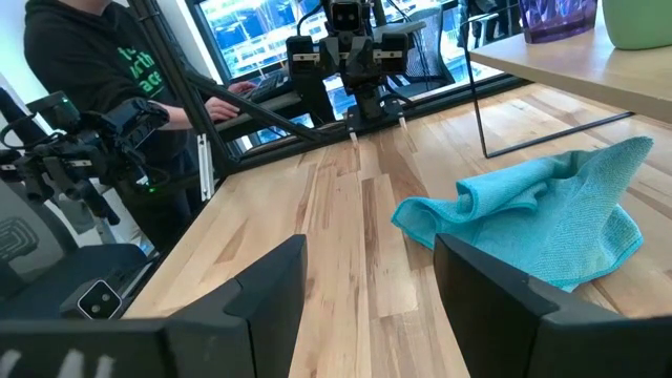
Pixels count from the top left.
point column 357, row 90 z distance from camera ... 685 mm
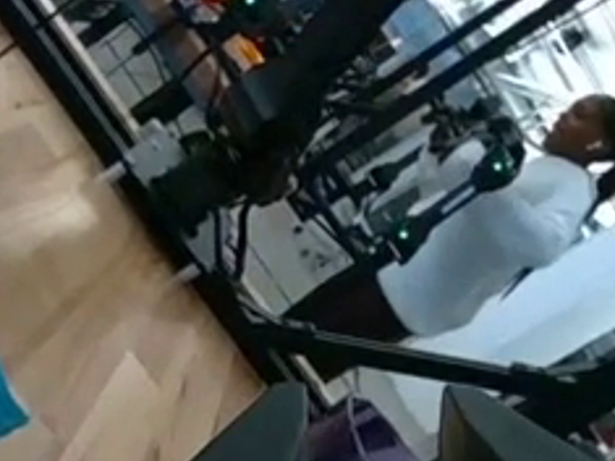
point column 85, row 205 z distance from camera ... 660 mm
